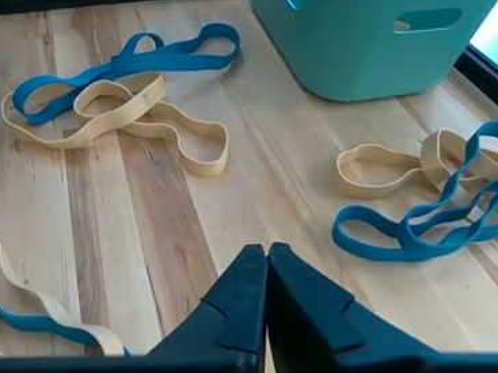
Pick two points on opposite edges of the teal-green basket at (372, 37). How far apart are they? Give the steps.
Real size ≈ 21.1 cm
Edge pixels: (262, 22), (481, 22)
Size in pixels = 481 − 262 = 219 px
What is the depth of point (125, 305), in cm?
26.9
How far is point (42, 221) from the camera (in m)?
0.308
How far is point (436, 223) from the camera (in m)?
0.308
